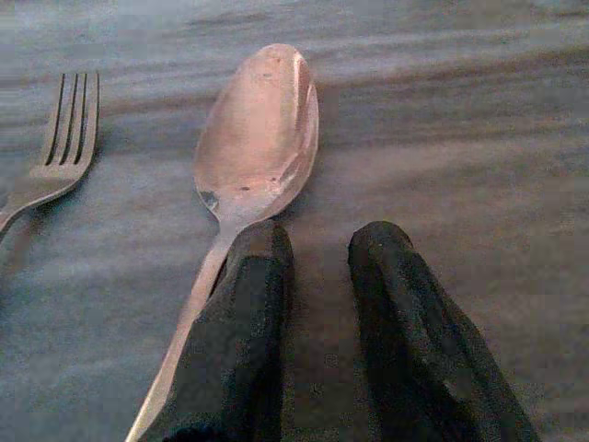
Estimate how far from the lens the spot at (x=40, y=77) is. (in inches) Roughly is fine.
7
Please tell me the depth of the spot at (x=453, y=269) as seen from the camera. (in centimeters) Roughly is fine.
10
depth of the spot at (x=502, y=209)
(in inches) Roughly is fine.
4
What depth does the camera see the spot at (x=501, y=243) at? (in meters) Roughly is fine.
0.10
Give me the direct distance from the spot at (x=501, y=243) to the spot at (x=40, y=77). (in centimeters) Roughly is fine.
20
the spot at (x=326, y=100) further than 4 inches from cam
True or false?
True.
